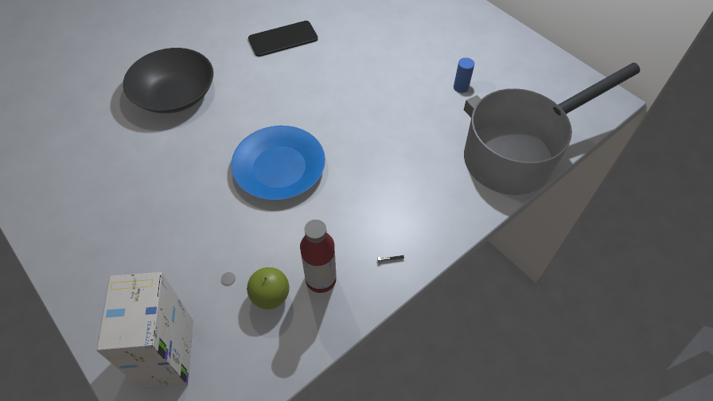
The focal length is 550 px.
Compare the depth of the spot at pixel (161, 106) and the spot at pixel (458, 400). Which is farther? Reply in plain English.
Of the spot at pixel (161, 106) and the spot at pixel (458, 400), the camera is farther from the spot at pixel (458, 400).
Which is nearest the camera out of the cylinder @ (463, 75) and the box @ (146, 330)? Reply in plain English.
From the camera's viewpoint, the closer of the cylinder @ (463, 75) and the box @ (146, 330) is the box.
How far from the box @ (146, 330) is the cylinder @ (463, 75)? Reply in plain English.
Between the cylinder @ (463, 75) and the box @ (146, 330), the distance is 738 mm.
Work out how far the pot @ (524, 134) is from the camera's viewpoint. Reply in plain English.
The pot @ (524, 134) appears at a camera distance of 1042 mm.
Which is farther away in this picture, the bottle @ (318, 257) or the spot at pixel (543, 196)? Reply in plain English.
Of the pair the bottle @ (318, 257) and the spot at pixel (543, 196), the one farther out is the spot at pixel (543, 196).
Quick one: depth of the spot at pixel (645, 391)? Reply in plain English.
The distance between the lens and the spot at pixel (645, 391) is 1588 mm.
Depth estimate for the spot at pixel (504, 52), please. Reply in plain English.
Along the camera's viewing axis, the spot at pixel (504, 52) is 1177 mm out.
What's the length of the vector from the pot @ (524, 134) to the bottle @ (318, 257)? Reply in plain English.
The actual distance between the pot @ (524, 134) and the bottle @ (318, 257) is close to 507 mm.
